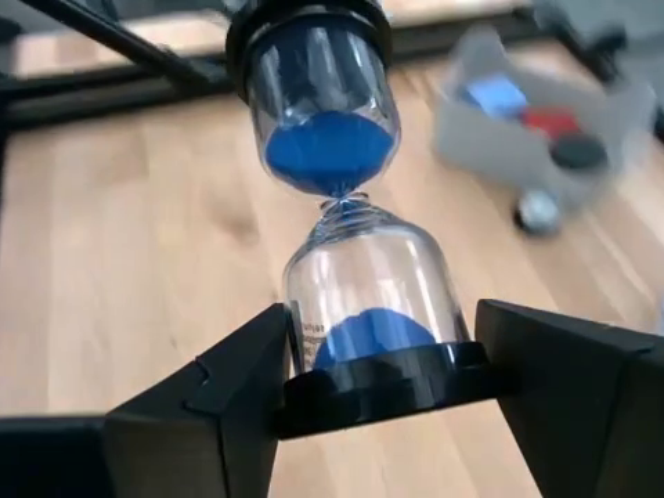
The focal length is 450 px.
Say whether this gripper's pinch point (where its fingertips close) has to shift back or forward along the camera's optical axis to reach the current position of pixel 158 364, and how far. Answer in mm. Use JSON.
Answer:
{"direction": "forward", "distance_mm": 255}

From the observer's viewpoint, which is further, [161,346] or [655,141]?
[655,141]

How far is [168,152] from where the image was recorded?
0.495 meters

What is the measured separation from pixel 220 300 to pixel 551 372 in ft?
1.151

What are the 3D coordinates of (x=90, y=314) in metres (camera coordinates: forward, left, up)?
(0.387, 0.204, -0.056)

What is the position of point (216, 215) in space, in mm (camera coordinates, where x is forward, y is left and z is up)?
(448, 113, 33)

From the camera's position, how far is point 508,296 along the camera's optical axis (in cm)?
40.2

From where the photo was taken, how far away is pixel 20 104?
1.694ft

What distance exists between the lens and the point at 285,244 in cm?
43.0

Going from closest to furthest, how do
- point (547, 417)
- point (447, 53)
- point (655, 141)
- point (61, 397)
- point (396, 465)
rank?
point (547, 417) → point (396, 465) → point (61, 397) → point (655, 141) → point (447, 53)

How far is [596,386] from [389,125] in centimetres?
7.9

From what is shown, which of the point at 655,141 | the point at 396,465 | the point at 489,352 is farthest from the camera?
the point at 655,141

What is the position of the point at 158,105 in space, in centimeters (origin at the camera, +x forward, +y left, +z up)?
(53.5, 20.4, 16.8)

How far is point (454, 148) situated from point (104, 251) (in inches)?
14.14

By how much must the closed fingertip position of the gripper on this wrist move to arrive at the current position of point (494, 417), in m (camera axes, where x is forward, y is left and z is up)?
(0.234, -0.111, -0.111)

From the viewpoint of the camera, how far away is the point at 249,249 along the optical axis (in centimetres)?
42.5

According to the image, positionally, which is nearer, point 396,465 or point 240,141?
point 396,465

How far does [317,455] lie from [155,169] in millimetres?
330

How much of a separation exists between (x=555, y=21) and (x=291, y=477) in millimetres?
666

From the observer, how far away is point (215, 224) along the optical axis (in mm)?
442

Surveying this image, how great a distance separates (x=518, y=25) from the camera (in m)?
0.626

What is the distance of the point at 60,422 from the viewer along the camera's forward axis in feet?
0.118

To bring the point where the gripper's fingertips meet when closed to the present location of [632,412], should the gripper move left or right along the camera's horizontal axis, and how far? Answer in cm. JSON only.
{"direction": "right", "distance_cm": 2.4}

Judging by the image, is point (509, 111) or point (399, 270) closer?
point (399, 270)

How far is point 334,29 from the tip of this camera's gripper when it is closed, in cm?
7.9

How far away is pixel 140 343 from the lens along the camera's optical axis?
1.224ft

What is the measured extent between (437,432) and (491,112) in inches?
12.42
